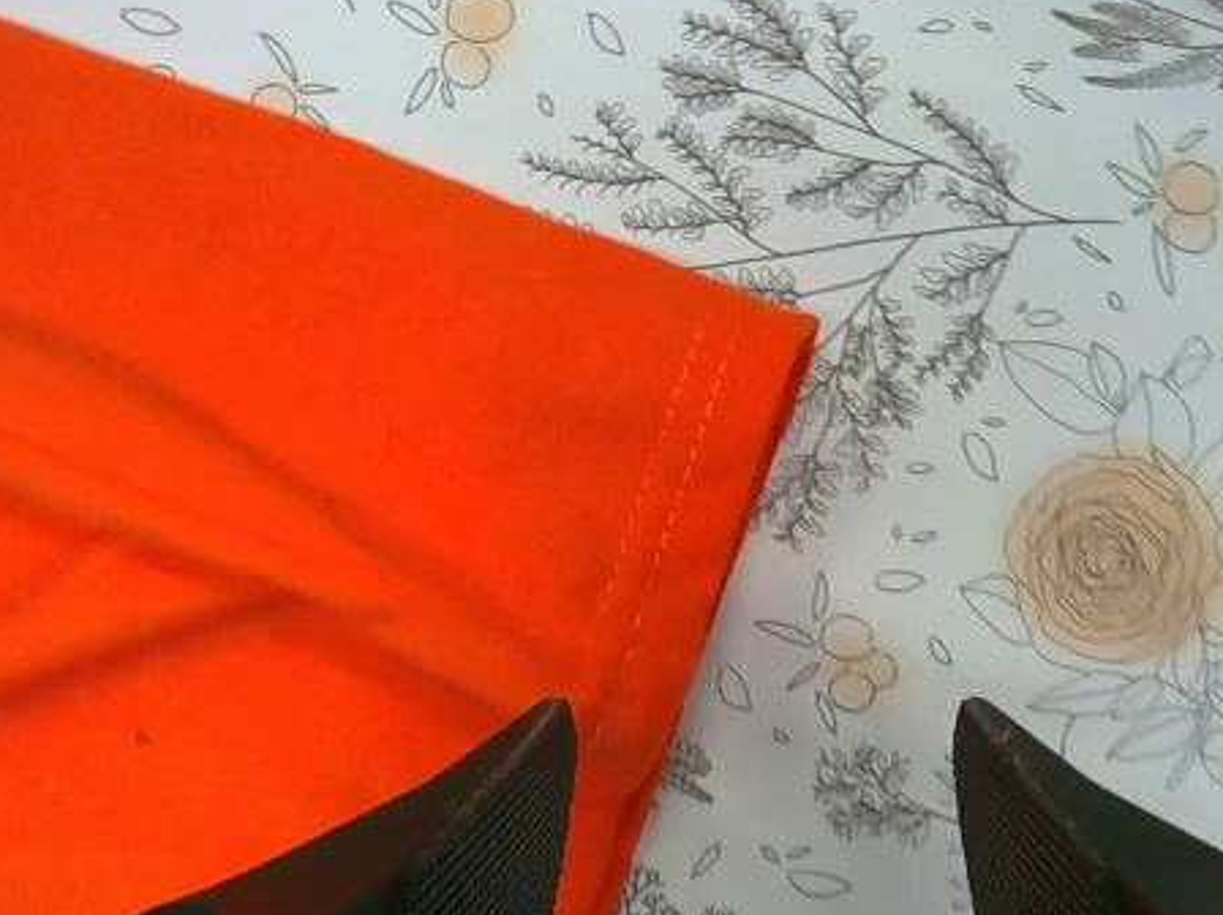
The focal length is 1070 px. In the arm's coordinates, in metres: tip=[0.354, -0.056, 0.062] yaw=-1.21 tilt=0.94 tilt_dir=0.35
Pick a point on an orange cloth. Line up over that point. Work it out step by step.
Orange cloth: pixel (314, 458)
Where the gripper would land: (762, 709)
Offset right in the picture ≈ -0.077 m
Offset up in the picture ≈ 0.043 m
Picture right, in the arm's axes = (cos(yaw), sin(yaw)) = (cos(-1.21), sin(-1.21)) = (0.353, -0.936)
Picture up, in the arm's axes = (-sin(yaw), cos(yaw)) = (0.936, 0.353)
Move = offset right × picture right + offset up × picture up = -0.077 × (0.353, -0.936) + 0.043 × (0.936, 0.353) = (0.013, 0.087) m
Goal = tip + move = (0.354, -0.056) + (0.013, 0.087) = (0.367, 0.031) m
Length of the move = √(0.013² + 0.087²) = 0.088 m
Lined up before the move (within 0.02 m)? 0.088 ≥ 0.02, so no
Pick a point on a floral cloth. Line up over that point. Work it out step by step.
Floral cloth: pixel (1210, 241)
Where the gripper would land: (762, 709)
Offset right in the picture ≈ 0.085 m
Offset up in the picture ≈ 0.087 m
Picture right, in the arm's axes = (cos(yaw), sin(yaw)) = (cos(-1.21), sin(-1.21)) = (0.353, -0.936)
Picture up, in the arm's axes = (-sin(yaw), cos(yaw)) = (0.936, 0.353)
Move = offset right × picture right + offset up × picture up = 0.085 × (0.353, -0.936) + 0.087 × (0.936, 0.353) = (0.111, -0.049) m
Goal = tip + move = (0.354, -0.056) + (0.111, -0.049) = (0.465, -0.105) m
Length of the move = √(0.111² + (-0.049)²) = 0.121 m
Lined up before the move (within 0.02 m)? 0.121 ≥ 0.02, so no
